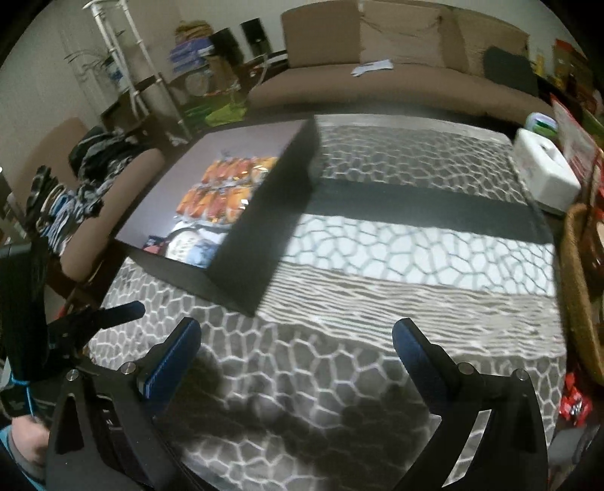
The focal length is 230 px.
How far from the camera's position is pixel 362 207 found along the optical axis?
35.1cm

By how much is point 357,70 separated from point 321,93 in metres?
0.265

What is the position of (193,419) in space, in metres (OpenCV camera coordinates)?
(-0.131, 0.214, 0.215)

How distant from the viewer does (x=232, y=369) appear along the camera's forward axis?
25.1cm

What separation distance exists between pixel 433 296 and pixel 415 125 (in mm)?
459

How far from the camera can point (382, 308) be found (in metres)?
0.253

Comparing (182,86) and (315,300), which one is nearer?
(315,300)

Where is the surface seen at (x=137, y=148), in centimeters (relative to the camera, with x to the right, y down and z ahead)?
(-78.8, -50.4, 86.9)

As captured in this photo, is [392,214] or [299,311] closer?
[299,311]

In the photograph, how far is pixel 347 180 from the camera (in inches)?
15.68

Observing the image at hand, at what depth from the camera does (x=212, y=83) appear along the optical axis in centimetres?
137.3

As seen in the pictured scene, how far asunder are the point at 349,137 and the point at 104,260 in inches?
37.60

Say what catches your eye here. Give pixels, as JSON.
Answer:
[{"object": "white tissue box", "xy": [547, 178]}, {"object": "wicker basket", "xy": [578, 287]}]

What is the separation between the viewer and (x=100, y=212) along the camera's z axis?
0.661 metres

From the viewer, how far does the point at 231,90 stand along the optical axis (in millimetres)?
1153

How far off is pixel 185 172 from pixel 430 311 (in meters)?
0.511

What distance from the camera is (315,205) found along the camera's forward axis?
1.245ft
